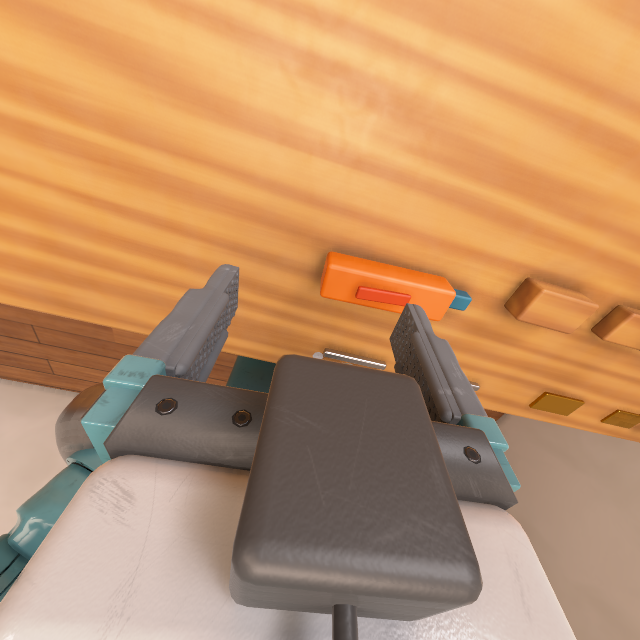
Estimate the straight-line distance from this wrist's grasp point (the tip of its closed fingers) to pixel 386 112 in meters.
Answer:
0.26

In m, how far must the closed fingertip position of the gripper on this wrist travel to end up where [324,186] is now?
0.23

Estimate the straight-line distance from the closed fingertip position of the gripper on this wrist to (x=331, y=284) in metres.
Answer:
0.20

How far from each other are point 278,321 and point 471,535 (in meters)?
0.42

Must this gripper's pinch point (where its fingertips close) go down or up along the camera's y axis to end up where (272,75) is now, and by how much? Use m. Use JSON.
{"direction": "up", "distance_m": 0.240}

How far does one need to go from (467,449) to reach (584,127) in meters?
0.41

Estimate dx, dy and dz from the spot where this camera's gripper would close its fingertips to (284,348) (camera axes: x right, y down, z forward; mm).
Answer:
(-65, 61, 336)

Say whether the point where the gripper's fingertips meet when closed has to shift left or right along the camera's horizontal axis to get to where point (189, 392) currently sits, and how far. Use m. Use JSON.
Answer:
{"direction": "left", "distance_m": 0.033}

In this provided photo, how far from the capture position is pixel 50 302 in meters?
0.45

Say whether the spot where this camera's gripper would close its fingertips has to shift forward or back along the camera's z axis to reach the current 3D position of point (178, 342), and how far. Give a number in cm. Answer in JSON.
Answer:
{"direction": "back", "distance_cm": 6.5}

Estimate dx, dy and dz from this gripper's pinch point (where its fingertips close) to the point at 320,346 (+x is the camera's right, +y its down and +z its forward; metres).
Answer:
(0.001, 0.057, 0.330)

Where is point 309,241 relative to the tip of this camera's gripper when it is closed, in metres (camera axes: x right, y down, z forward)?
(-0.015, -0.100, 0.216)

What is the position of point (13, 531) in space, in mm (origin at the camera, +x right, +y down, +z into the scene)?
(-383, 265, 337)

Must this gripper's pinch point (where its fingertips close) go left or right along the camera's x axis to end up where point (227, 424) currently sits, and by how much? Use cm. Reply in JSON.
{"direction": "left", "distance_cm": 2.2}

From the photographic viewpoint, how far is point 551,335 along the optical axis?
45.7cm

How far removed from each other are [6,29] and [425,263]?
20.20 inches

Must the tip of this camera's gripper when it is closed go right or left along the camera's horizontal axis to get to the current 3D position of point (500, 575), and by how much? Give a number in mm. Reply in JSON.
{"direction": "right", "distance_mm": 34}

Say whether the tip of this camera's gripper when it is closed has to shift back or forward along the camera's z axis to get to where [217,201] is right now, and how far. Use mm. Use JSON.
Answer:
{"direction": "forward", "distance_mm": 189}

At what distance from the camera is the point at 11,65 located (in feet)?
0.90

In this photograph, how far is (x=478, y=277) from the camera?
398mm
